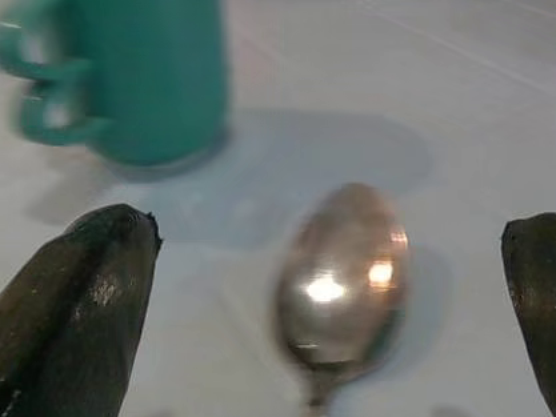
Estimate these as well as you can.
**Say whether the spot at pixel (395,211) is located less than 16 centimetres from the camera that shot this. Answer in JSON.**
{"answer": false}

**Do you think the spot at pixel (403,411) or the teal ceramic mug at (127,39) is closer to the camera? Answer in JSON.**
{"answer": "spot at pixel (403,411)"}

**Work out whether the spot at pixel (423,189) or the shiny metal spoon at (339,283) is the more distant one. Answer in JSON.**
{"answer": "spot at pixel (423,189)"}

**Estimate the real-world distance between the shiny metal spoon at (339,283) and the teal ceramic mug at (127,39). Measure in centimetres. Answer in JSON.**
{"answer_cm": 11.8}

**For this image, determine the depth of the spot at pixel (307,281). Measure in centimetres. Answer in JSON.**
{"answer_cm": 15.5}

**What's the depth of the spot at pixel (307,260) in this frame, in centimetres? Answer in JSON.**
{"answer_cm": 15.9}

